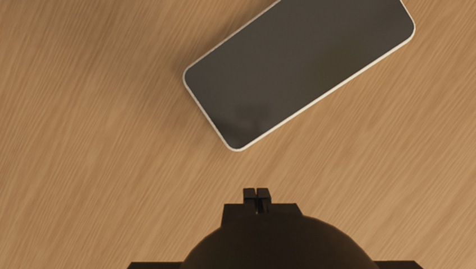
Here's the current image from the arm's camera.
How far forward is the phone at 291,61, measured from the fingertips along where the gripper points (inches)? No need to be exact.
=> 1 inch.
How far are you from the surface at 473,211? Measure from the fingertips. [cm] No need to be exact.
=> 17 centimetres.
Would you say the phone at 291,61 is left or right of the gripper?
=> Right.
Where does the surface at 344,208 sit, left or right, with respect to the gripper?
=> Right.
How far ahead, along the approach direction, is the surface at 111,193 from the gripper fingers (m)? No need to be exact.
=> 0.04 metres.
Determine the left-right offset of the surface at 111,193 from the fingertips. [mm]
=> 123 millimetres left.
